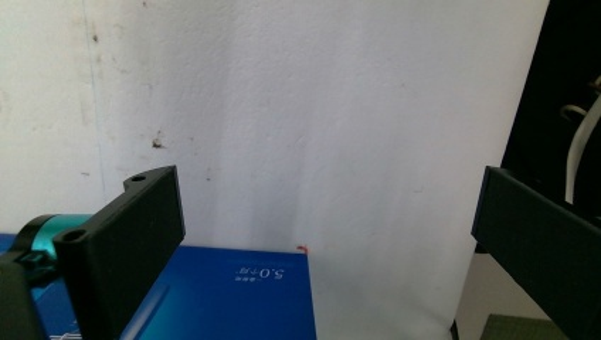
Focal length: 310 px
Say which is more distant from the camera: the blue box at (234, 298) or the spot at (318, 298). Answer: the spot at (318, 298)
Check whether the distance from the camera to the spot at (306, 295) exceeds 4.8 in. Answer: yes
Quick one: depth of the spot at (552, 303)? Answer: 7.1 cm
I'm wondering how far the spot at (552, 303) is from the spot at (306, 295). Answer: 14.7 cm
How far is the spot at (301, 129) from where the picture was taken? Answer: 21.8 cm
